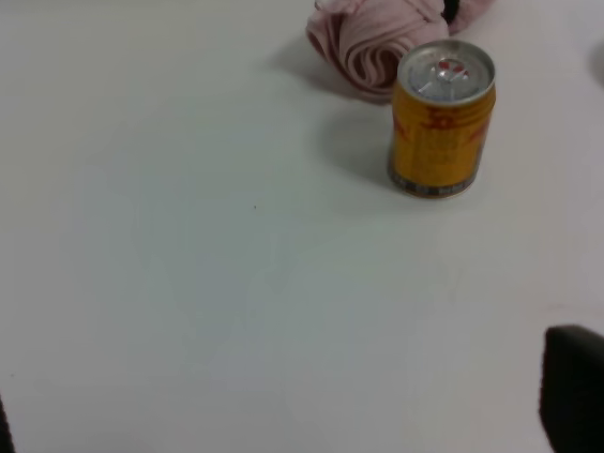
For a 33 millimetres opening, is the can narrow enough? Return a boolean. false
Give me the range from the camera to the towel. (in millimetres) 468
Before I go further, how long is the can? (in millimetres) 105
